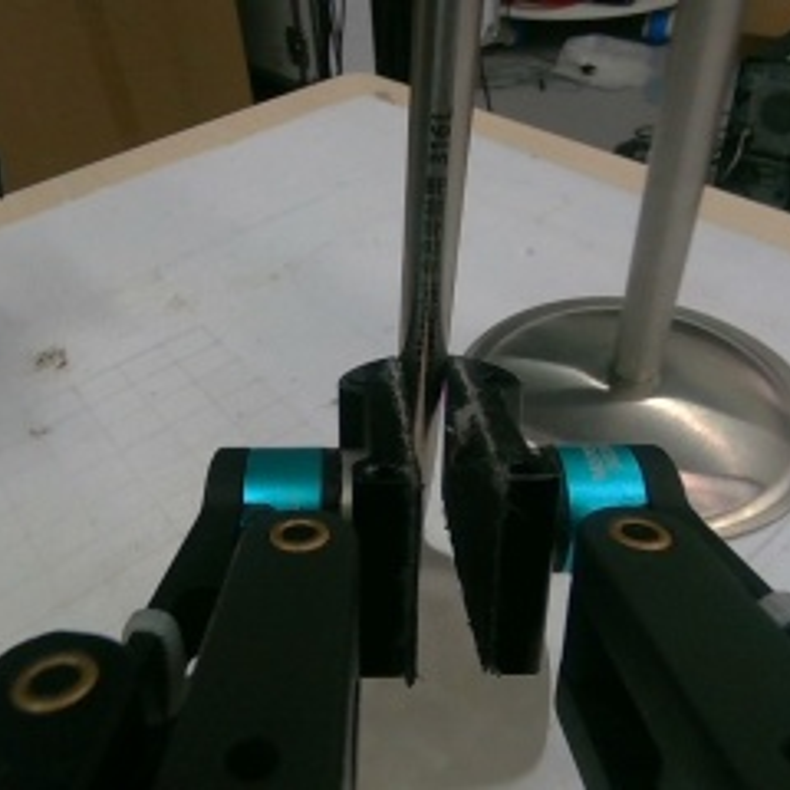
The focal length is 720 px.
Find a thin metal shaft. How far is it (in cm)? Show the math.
Position in the image: (656, 258)
Edge pixels: (647, 190), (699, 201)
Size in the image = √((699 − 647)² + (201 − 190)²) = 53 px
Real size ≈ 1.7 cm
Distance from the camera = focal length × real size ÷ size in the image = 720 × 1.7 ÷ 53 = 23.1 cm
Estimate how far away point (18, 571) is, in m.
0.270
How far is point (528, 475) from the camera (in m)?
0.078
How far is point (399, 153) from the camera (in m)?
0.518
